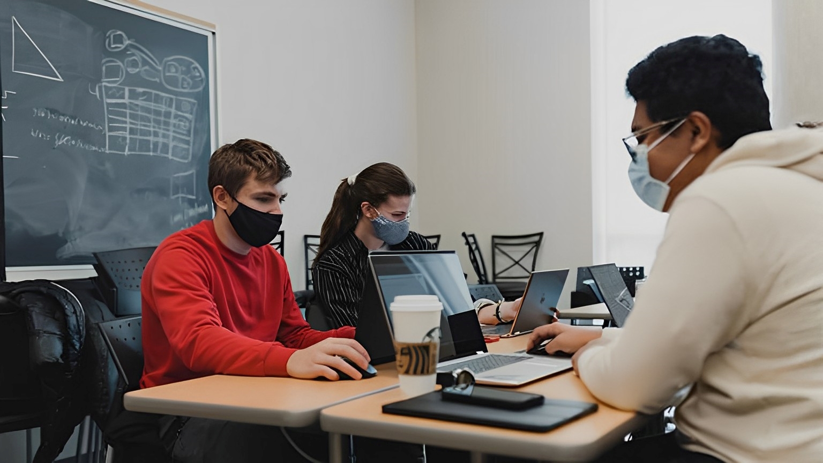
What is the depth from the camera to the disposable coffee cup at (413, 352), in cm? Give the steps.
Edges: (415, 295), (415, 397)
Actual span across the line of sight ≈ 16.4 cm
Span in the image = 397 − 295 = 102 px
Focal length ≈ 730 px
Depth = focal length × actual span / span in the image = 730 × 16.4 / 102 = 117.4 cm
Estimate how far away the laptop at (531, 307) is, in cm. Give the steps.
Edges: (568, 269), (502, 337)
Actual span across the line of sight ≈ 28.8 cm
Span in the image = √((568 − 502)² + (337 − 269)²) = 95 px
Depth = focal length × actual span / span in the image = 730 × 28.8 / 95 = 221.3 cm
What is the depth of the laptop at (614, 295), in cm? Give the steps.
Edges: (595, 265), (623, 326)
Actual span across the line of sight ≈ 23.4 cm
Span in the image = √((623 − 595)² + (326 − 265)²) = 67 px
Depth = focal length × actual span / span in the image = 730 × 23.4 / 67 = 255.0 cm
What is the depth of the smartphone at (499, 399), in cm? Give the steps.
Edges: (441, 390), (542, 404)
Actual span across the line of sight ≈ 14.9 cm
Span in the image = √((542 − 441)² + (404 − 390)²) = 102 px
Depth = focal length × actual span / span in the image = 730 × 14.9 / 102 = 106.6 cm
